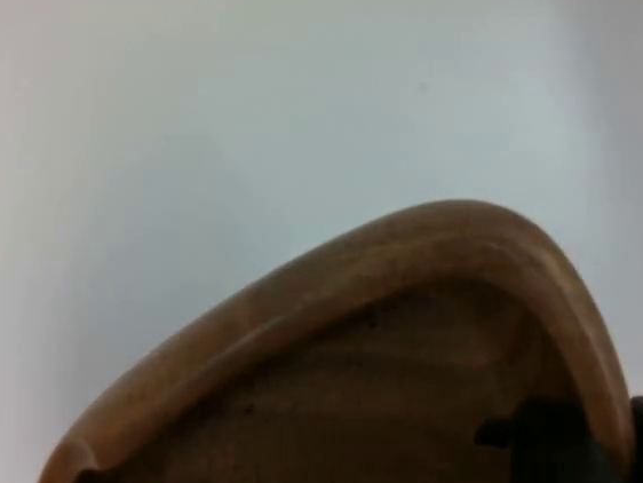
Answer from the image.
The spot at (x=16, y=318) — depth? Approx. 0.354m
depth from camera for the spot at (x=144, y=271) Approx. 0.382m
The spot at (x=36, y=56) or the spot at (x=45, y=436), farther from camera? The spot at (x=36, y=56)
The spot at (x=205, y=305): more than 0.2m from the lens or not? Yes
